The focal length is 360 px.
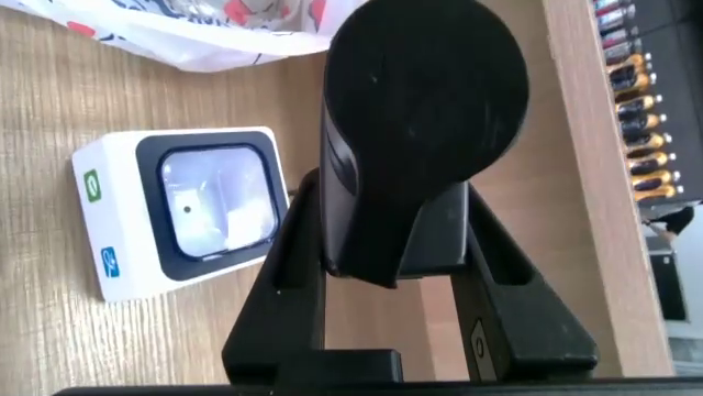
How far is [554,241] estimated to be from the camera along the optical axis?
0.41m

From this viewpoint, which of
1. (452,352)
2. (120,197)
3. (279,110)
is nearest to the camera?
(120,197)

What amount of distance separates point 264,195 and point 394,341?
29.0cm

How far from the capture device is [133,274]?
19.1cm

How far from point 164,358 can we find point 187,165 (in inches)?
5.26

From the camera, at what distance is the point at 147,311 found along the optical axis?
0.778 ft

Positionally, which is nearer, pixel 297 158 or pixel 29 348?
pixel 29 348

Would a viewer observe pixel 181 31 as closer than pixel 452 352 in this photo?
Yes

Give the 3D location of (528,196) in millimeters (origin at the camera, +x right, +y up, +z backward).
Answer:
(214, -2, -421)

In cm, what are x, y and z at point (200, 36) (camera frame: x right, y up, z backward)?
(-8.4, 9.0, -20.3)

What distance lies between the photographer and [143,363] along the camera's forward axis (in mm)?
230

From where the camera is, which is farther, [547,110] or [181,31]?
[547,110]

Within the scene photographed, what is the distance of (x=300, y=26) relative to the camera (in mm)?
363

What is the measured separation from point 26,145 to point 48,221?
4.5cm

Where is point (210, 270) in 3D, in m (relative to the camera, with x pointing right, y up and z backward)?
(-0.081, -0.044, -0.211)

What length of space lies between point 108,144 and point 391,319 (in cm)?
36.1

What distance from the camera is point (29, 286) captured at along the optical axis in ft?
0.64

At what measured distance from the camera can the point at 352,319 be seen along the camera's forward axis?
15.28 inches

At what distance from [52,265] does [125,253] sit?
53 millimetres

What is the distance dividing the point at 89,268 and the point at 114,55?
147 mm

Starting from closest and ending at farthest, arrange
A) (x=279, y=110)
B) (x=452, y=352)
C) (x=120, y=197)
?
(x=120, y=197), (x=279, y=110), (x=452, y=352)

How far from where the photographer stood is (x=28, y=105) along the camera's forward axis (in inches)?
8.24

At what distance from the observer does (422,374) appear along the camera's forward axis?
1.569ft
